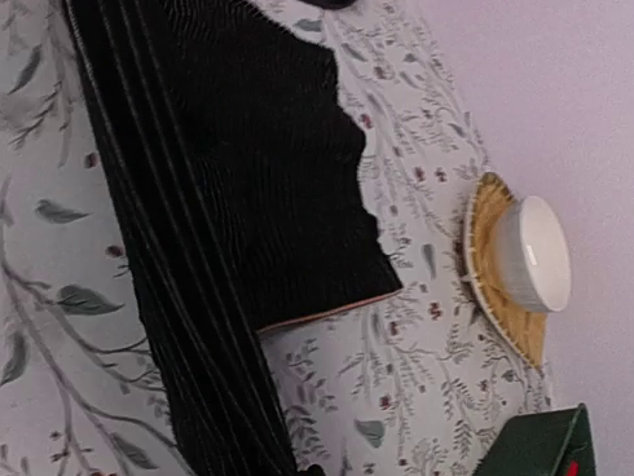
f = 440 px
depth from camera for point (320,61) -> Roughly 33.7 cm from the viewpoint.
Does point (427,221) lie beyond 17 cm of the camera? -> Yes
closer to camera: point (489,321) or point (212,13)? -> The closer one is point (212,13).
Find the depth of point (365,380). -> That's 28.6 cm.
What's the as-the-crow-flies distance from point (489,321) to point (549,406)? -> roughly 20.2 cm
